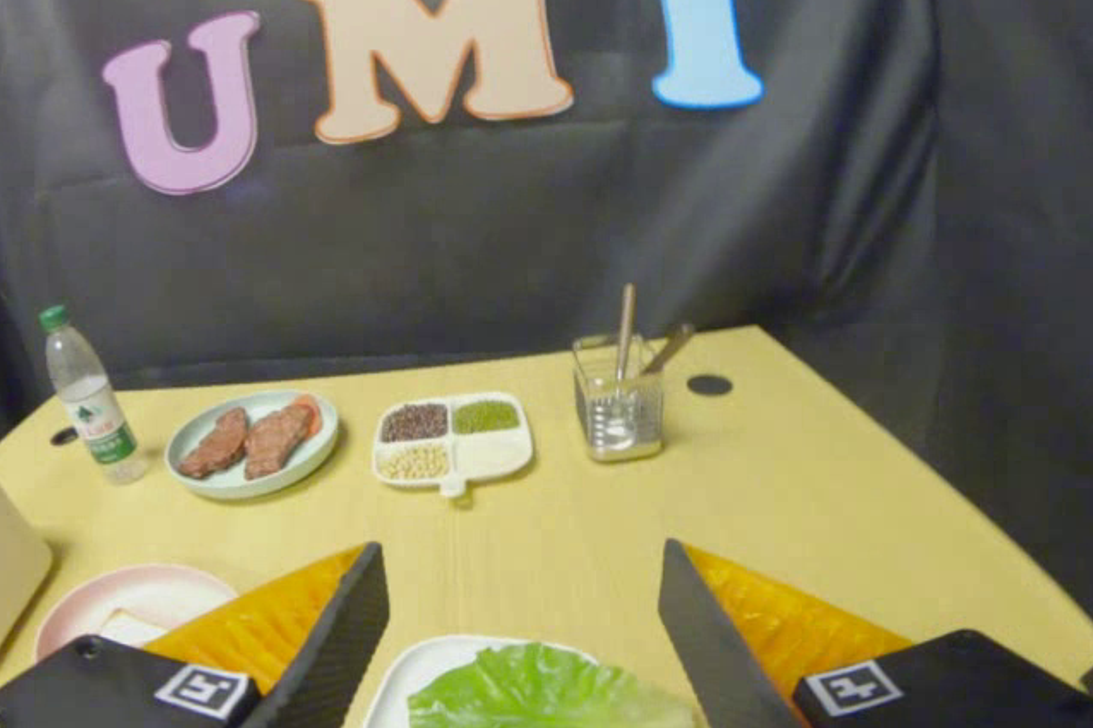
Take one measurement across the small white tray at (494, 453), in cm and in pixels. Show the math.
Physical size ~ 16.4 cm
Edges: (371, 452), (532, 439)
Apparent size = sqrt((532 - 371)**2 + (452 - 439)**2) = 162 px
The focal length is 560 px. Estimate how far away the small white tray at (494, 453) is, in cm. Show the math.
Depth = focal length * physical size / apparent size = 560 * 16.4 / 162 = 56.7 cm
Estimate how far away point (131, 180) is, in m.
0.719
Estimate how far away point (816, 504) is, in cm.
41.5
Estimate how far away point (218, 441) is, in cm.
55.5
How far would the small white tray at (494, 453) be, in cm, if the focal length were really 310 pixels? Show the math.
Depth = focal length * physical size / apparent size = 310 * 16.4 / 162 = 31.4 cm
